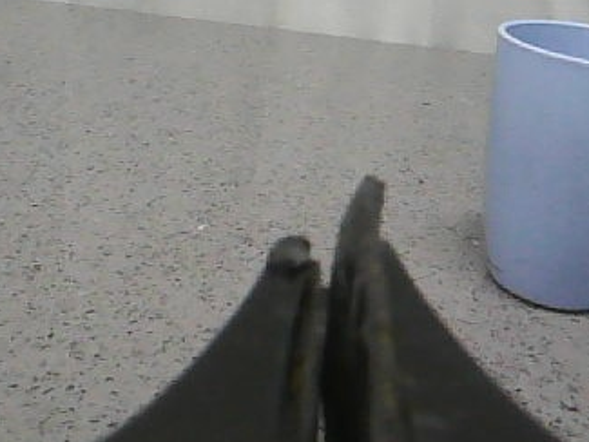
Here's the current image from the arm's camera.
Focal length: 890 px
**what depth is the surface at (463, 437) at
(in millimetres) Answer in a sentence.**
From the look of it, the surface at (463, 437) is 75 millimetres from the camera.

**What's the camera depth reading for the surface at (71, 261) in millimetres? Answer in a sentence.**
The range from the camera to the surface at (71, 261) is 361 millimetres.

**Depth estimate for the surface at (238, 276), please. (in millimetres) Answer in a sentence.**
The distance between the lens and the surface at (238, 276) is 362 millimetres.

